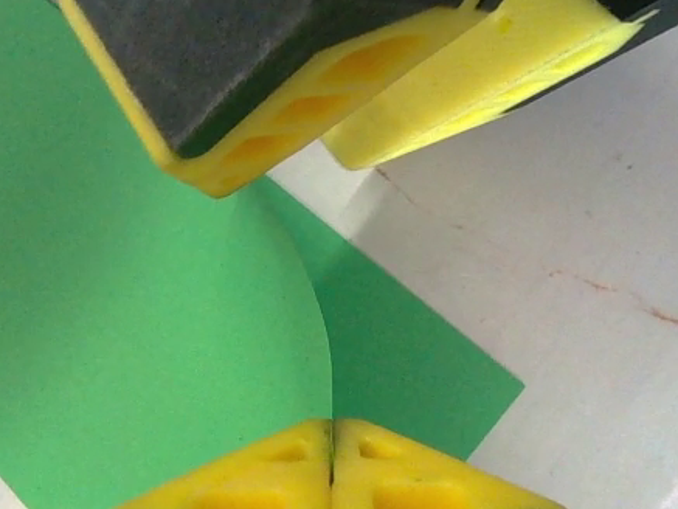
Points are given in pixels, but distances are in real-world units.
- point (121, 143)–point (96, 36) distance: 95 millimeters
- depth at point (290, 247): 153 millimeters
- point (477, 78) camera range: 104 millimeters
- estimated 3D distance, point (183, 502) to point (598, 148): 126 millimeters
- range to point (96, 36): 73 millimeters
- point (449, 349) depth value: 145 millimeters
